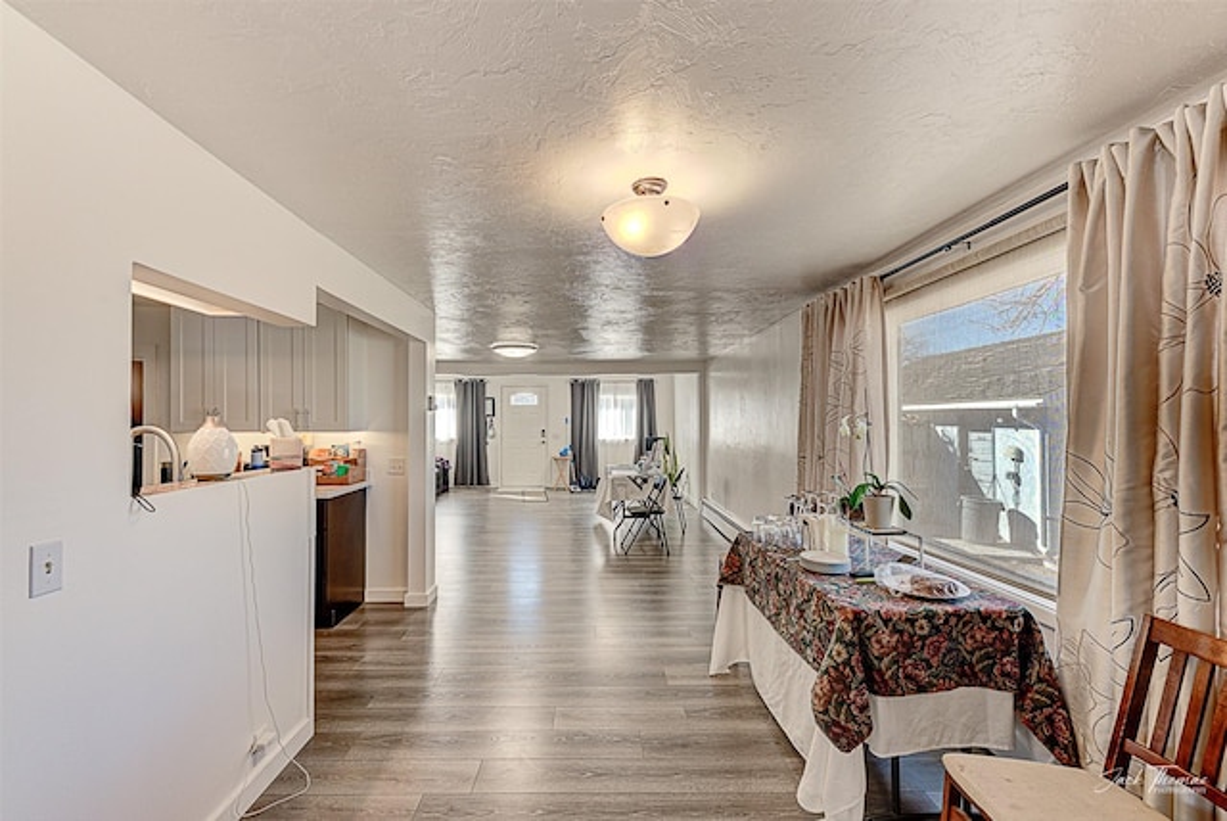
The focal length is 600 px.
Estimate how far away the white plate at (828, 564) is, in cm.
245.5
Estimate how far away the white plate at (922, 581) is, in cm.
223.2
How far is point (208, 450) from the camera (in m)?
2.072
